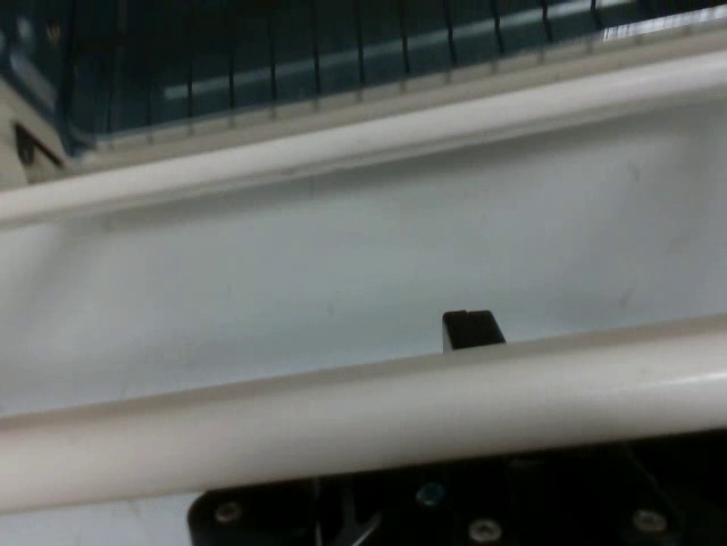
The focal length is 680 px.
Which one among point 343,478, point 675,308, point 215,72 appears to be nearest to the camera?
point 343,478

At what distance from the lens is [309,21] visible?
412 millimetres

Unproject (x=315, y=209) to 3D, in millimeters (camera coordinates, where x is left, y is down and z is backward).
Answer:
(28, -36, -398)

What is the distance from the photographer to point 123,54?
16.36 inches

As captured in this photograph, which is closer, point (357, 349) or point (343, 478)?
point (343, 478)

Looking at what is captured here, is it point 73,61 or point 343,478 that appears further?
point 73,61

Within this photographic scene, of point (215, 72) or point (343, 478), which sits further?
point (215, 72)

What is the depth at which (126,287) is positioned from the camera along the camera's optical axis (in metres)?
0.40

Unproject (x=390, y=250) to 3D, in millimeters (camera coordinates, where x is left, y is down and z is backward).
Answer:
(-14, -12, -378)

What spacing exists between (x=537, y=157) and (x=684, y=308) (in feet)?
0.37

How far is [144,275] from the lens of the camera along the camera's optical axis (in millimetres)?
402

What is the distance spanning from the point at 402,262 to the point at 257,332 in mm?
88

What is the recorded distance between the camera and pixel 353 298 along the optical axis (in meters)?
0.37

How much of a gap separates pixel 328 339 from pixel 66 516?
15.7 cm

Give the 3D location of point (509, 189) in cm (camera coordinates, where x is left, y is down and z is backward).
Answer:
(-8.0, -4.6, -37.9)

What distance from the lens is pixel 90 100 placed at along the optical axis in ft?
1.28

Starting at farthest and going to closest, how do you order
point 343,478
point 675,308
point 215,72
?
point 215,72 > point 675,308 > point 343,478

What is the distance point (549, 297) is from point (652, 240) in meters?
0.06

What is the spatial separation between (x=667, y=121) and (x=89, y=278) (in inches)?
13.40

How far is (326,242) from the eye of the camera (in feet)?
1.27

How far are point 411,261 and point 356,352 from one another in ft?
0.19

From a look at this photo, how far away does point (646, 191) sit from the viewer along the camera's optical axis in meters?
0.36

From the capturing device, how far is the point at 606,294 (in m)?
0.34
